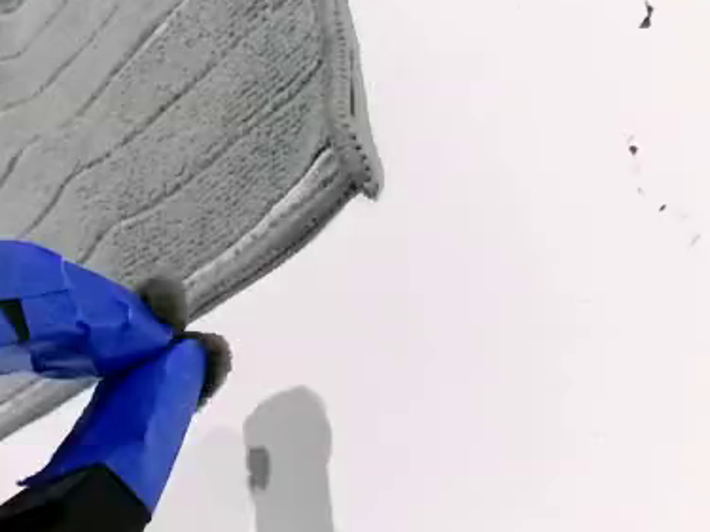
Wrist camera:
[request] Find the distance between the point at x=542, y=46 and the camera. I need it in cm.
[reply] About 14.0 centimetres.
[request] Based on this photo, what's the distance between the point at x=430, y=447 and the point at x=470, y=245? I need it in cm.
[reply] About 3.2 centimetres.
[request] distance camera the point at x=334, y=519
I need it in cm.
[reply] About 13.9 centimetres.
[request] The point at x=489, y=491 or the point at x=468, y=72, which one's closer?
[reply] The point at x=489, y=491.
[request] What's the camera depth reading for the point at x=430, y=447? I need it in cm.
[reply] About 13.3 centimetres.
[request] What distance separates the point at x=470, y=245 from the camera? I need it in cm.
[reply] About 13.8 centimetres.
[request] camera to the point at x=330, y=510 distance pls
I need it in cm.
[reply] About 14.1 centimetres.
